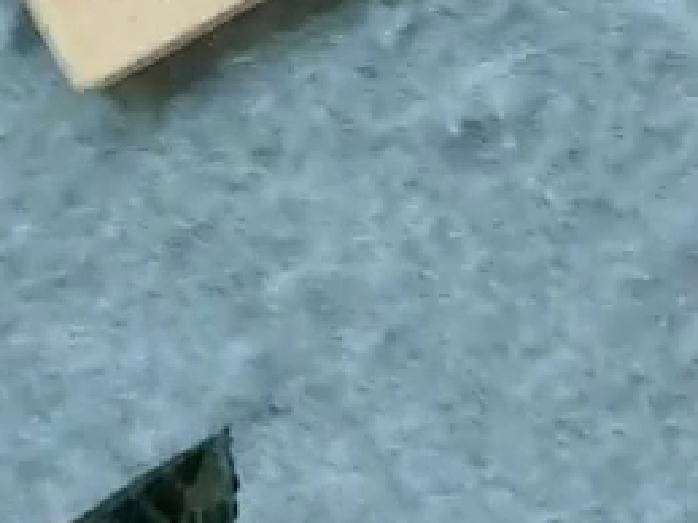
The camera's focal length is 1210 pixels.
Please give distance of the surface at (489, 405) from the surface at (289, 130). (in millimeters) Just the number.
51
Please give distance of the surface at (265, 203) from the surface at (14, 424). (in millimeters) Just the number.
52
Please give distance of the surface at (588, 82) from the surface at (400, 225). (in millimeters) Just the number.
34
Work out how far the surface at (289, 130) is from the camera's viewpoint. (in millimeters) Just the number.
179
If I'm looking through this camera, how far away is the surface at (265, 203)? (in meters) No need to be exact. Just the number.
0.18
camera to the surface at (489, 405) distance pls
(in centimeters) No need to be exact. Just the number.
18
